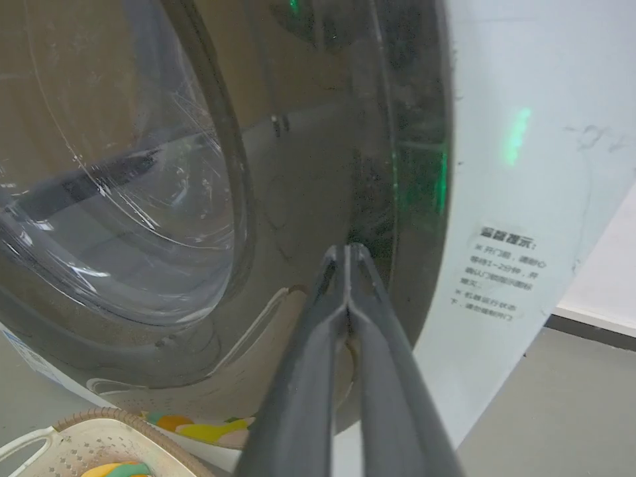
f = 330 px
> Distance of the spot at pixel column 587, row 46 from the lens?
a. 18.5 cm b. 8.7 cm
b
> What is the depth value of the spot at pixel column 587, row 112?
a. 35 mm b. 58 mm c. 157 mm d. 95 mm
d
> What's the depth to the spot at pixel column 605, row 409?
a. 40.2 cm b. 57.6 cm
b
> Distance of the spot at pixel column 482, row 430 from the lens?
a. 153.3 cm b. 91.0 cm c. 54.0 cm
c
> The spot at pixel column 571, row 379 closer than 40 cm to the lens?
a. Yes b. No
b
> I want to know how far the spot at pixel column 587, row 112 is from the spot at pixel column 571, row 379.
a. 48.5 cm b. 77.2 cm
b
